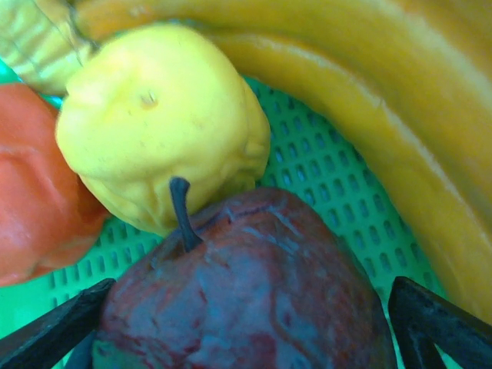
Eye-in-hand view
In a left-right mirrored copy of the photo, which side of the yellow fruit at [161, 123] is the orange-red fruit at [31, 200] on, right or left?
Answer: right
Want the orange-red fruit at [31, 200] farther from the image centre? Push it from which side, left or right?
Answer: right
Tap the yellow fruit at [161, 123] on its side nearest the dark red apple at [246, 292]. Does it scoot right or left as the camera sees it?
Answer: left
